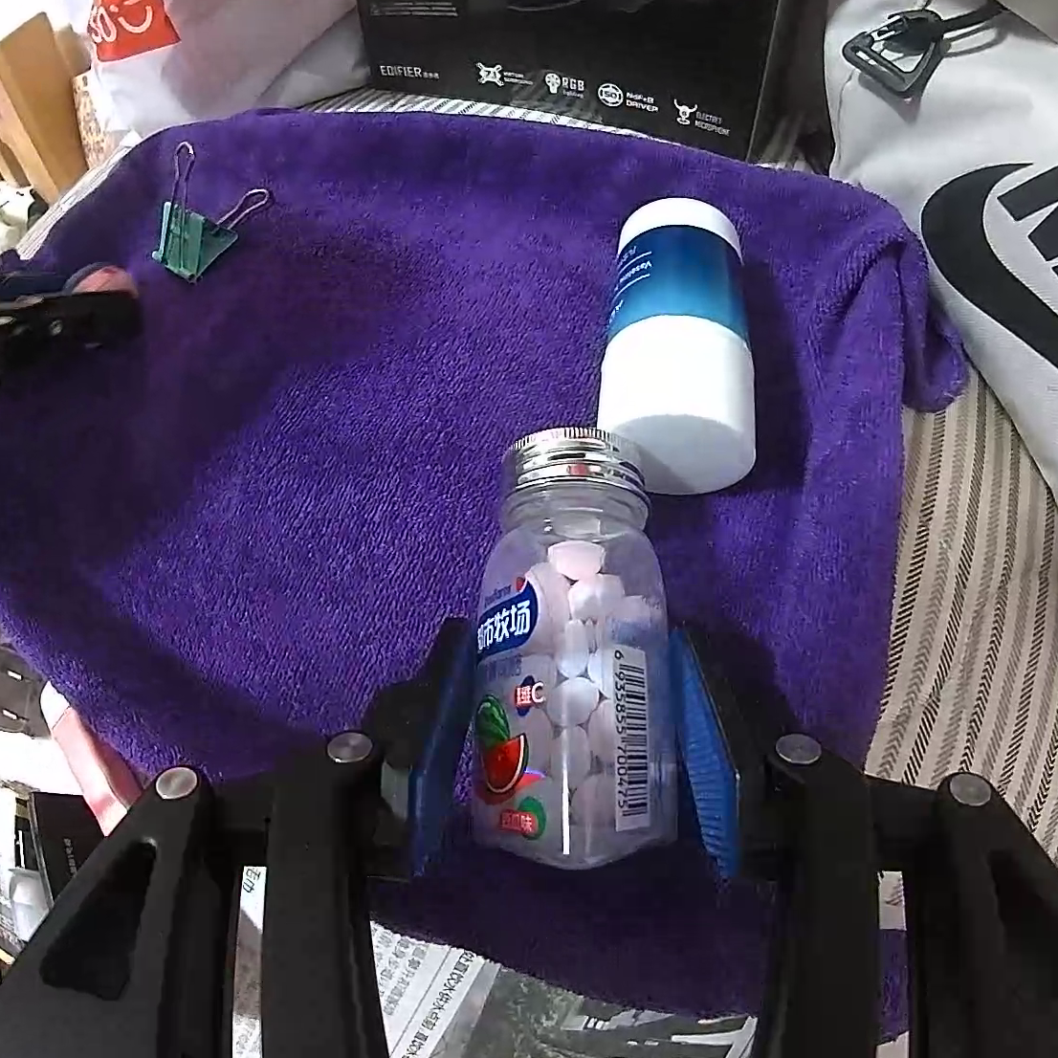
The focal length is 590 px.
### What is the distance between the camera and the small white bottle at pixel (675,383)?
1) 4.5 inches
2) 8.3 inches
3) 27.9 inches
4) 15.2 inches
1) 4.5 inches

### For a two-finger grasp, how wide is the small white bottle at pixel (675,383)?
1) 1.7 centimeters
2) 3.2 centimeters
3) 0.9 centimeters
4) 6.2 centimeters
2) 3.2 centimeters

